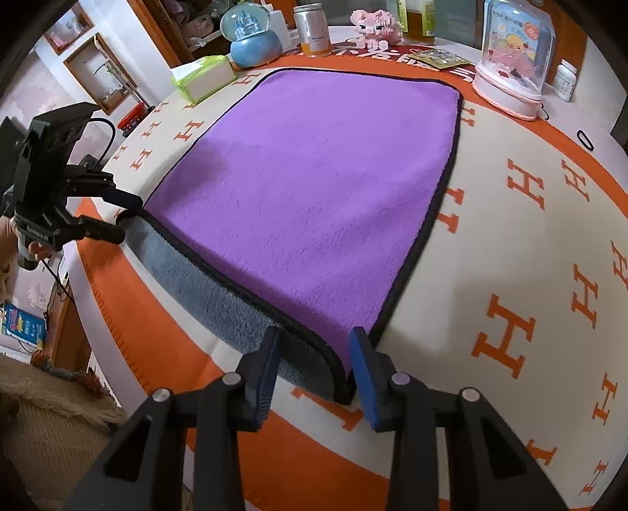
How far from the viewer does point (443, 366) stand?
124 mm

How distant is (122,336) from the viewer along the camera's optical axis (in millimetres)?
182

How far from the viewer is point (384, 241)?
0.513 ft

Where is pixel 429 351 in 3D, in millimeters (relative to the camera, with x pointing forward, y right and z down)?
(130, 70, 50)

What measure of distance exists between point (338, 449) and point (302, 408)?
3.6 cm

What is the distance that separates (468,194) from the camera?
15.8cm

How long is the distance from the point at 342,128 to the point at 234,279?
17.1 cm

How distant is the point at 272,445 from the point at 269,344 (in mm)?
87

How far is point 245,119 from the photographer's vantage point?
245mm

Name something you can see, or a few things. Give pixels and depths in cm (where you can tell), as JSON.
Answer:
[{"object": "tabletop", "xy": [510, 235], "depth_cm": 13.9}, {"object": "purple towel", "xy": [314, 188], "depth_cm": 18.3}, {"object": "pink dome toy", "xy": [514, 59]}, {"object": "blue snow globe", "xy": [255, 35]}, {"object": "green tissue box", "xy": [204, 77], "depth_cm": 28.5}, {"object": "metal can", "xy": [313, 29]}]

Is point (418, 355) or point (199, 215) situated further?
point (199, 215)

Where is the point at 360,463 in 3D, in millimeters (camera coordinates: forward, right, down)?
(113, 28, 121)

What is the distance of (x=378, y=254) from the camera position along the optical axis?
15.5 cm

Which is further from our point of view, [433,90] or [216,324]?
[433,90]

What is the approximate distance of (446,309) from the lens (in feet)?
0.445

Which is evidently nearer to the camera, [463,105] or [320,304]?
[320,304]

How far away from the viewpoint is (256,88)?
0.276 metres

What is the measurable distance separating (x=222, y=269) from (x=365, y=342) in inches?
4.86
